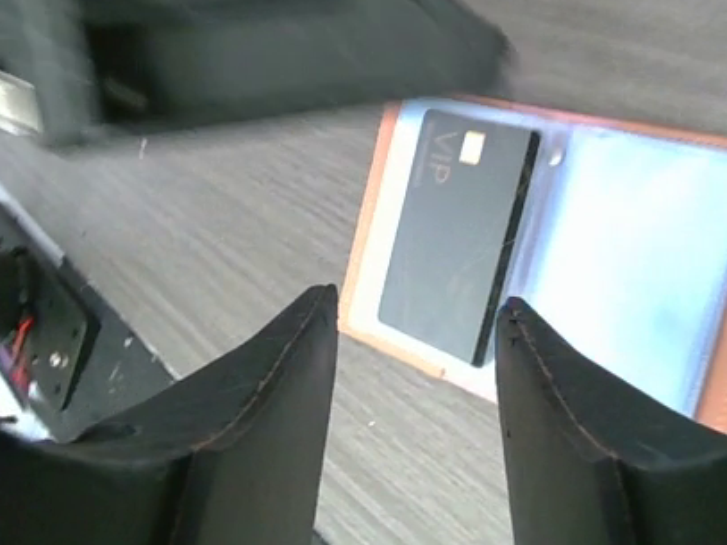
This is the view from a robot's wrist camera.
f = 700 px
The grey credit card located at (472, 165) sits 10.0 in from the camera.
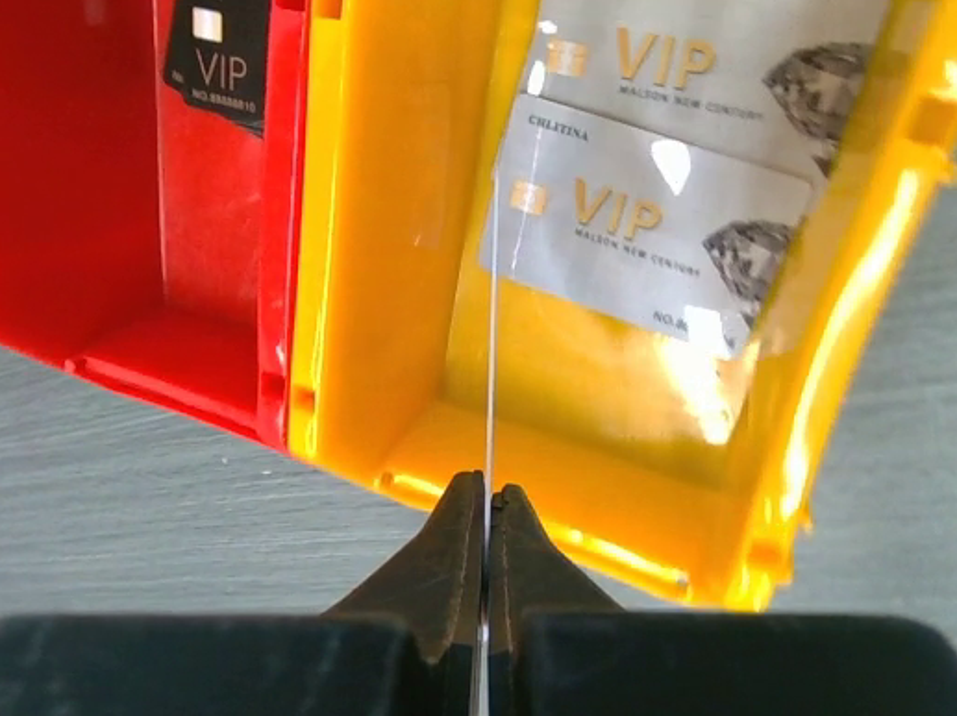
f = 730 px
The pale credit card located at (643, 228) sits 8.2 in from the camera.
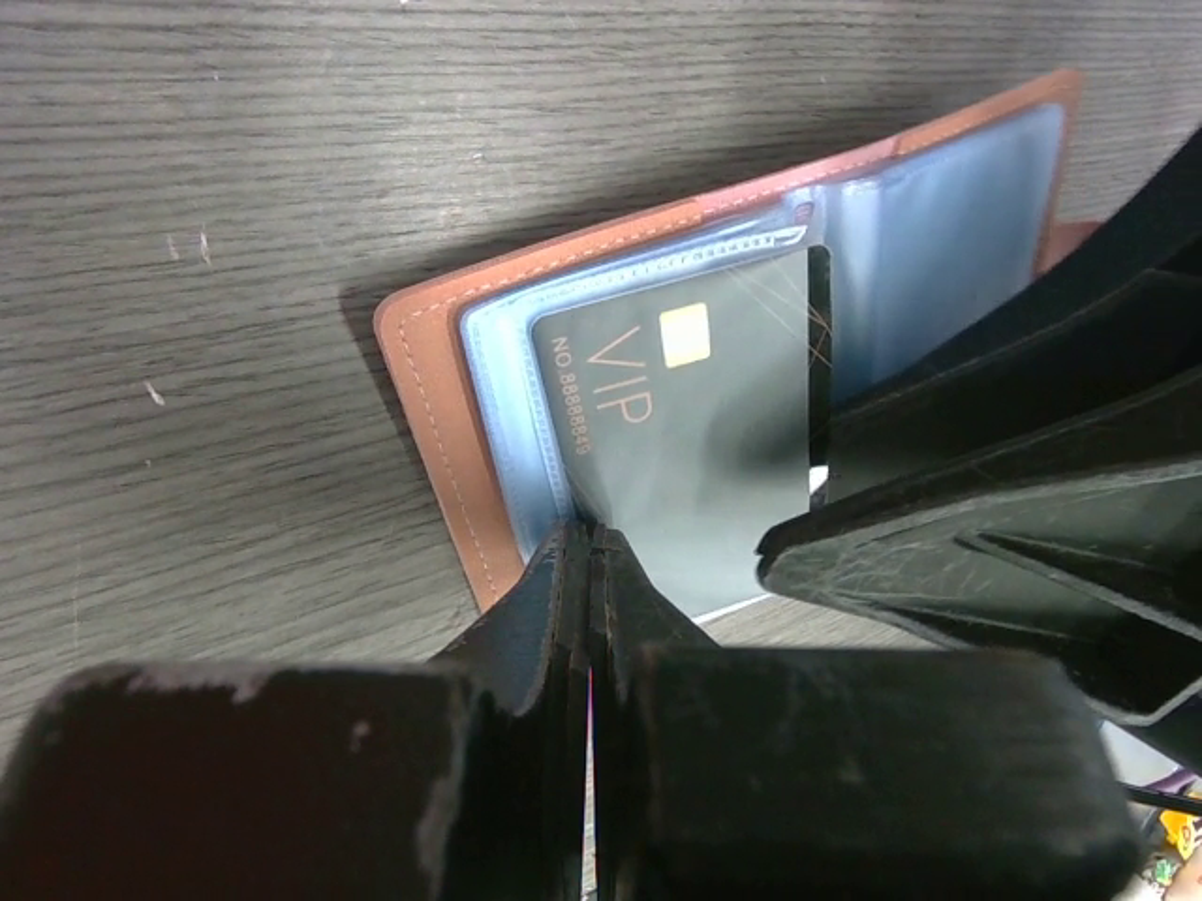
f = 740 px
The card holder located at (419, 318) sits 4.7 in from the camera.
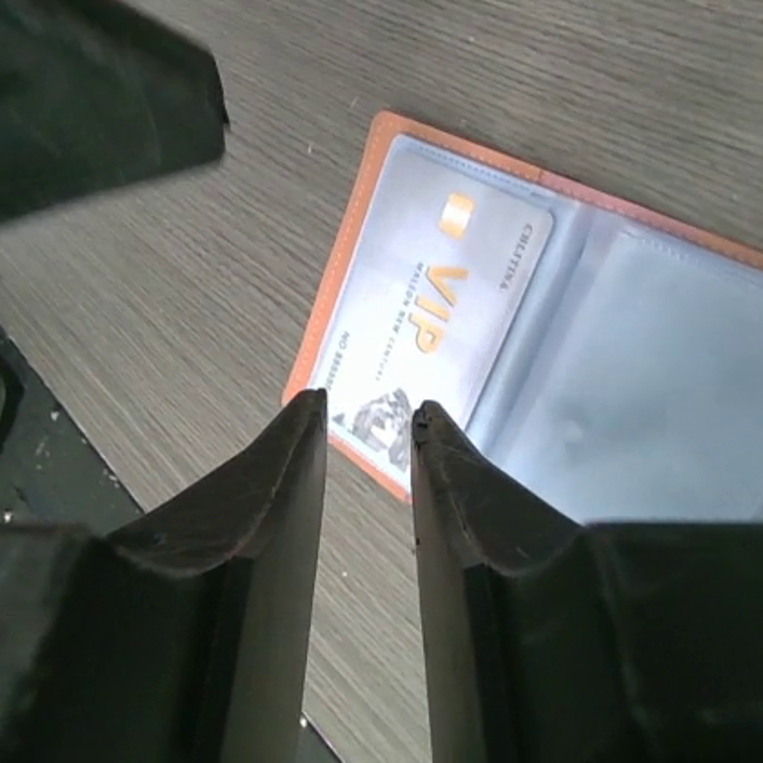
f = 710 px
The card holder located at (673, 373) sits 6.4 in from the camera.
